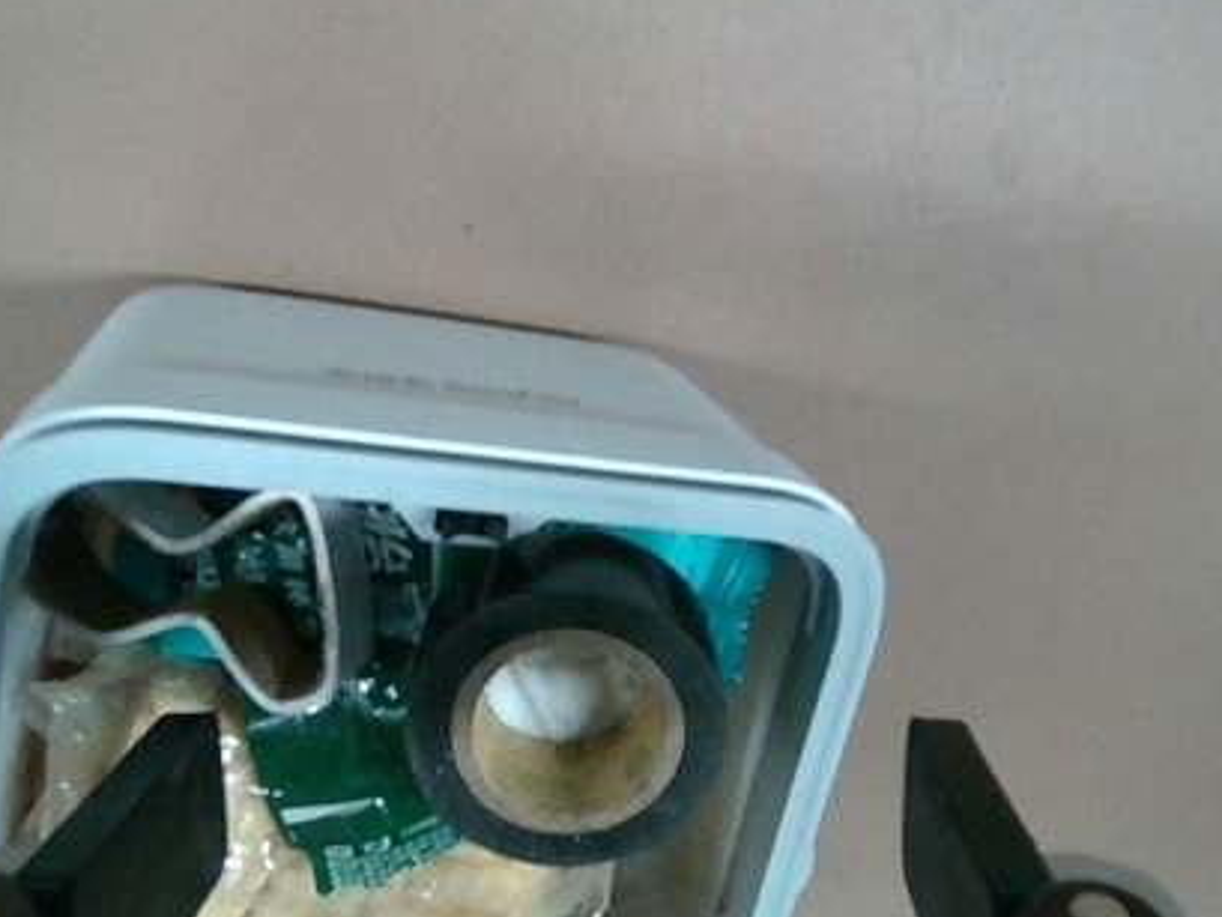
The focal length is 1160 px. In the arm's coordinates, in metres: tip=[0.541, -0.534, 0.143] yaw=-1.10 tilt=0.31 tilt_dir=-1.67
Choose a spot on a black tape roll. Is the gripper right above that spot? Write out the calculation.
Black tape roll: pixel (578, 610)
Going straight down, the gripper lands at: (525, 681)
Gap right in the image ≈ 0.006 m
Gap up in the image ≈ 0.017 m
Image right, in the arm's axes = (cos(yaw), sin(yaw)) = (cos(-1.10), sin(-1.10)) = (0.454, -0.891)
Image up, in the arm's axes = (-sin(yaw), cos(yaw)) = (0.891, 0.454)
Move = gap right × image right + gap up × image up = 0.006 × (0.454, -0.891) + 0.017 × (0.891, 0.454) = (0.018, 0.002) m
New position = tip + move = (0.541, -0.534) + (0.018, 0.002) = (0.559, -0.532) m
Length of the move = √(0.018² + 0.002²) = 0.018 m
Lined up (within 0.02 m)? 0.018 < 0.02, so yes
